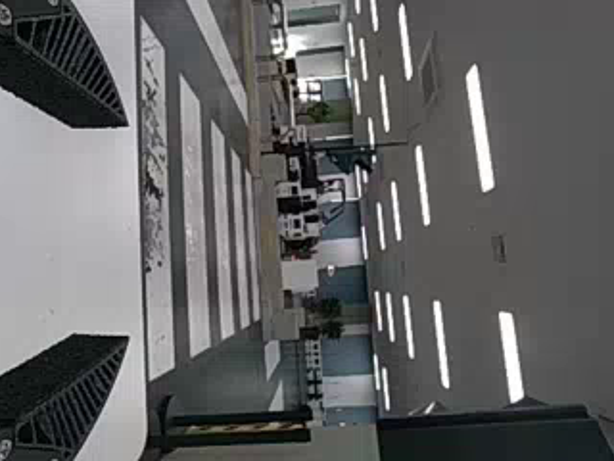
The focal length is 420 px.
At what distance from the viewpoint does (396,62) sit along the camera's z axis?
787.9 centimetres

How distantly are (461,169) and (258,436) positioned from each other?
3865 millimetres

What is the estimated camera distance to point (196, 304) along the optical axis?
3267 mm

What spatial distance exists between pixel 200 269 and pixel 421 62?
4.651 metres

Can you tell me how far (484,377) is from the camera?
15.319 feet

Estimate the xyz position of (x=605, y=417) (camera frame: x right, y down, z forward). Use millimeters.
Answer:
(1848, 1166, 2731)

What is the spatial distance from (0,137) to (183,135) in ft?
9.954

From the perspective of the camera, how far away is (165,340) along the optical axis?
2.579m

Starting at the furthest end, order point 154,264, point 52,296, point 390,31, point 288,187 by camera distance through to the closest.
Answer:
point 288,187 > point 390,31 > point 154,264 > point 52,296

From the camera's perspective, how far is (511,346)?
3.943 m

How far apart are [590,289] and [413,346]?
568.2 cm

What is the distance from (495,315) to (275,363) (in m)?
4.432

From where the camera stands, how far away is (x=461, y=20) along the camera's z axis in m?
4.572

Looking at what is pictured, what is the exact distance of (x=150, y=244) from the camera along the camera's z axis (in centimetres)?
244.3

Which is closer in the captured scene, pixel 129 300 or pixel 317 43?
pixel 129 300

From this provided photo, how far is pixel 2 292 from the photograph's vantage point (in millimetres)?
339

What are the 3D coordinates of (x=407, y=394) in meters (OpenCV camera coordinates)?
(2.117, 3.488, 9.022)

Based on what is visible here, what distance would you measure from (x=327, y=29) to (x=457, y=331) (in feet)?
30.080

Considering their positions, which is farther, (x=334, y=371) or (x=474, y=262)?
(x=334, y=371)

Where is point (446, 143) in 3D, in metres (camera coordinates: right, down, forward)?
(1.742, -1.104, 5.395)

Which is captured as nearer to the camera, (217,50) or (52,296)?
(52,296)

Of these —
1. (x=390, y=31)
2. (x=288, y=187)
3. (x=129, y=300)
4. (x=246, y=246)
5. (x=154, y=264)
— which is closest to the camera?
(x=129, y=300)

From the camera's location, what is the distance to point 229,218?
471.4 cm
